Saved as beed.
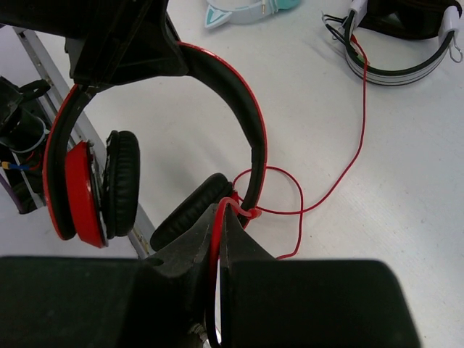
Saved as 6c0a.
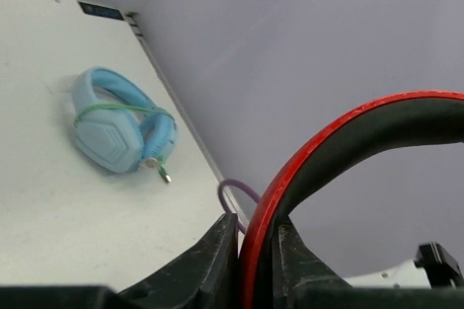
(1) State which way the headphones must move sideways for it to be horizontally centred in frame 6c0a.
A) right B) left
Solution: A
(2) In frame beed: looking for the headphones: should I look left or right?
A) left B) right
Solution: A
